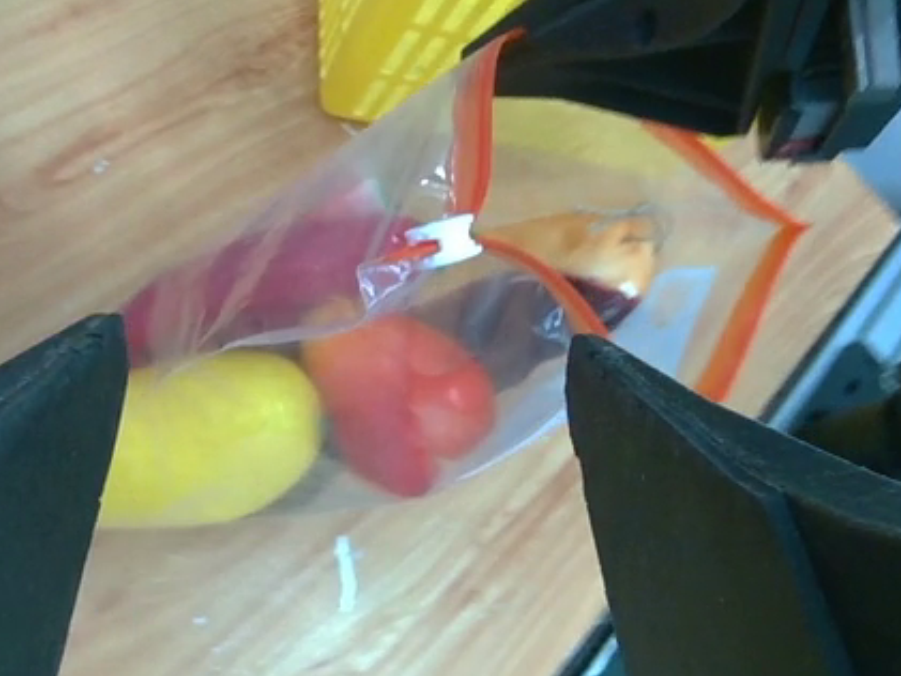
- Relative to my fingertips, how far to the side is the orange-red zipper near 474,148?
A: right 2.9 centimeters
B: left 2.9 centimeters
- A
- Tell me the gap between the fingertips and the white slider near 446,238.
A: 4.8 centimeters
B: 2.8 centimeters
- A
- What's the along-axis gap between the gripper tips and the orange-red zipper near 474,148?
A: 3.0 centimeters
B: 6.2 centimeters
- B
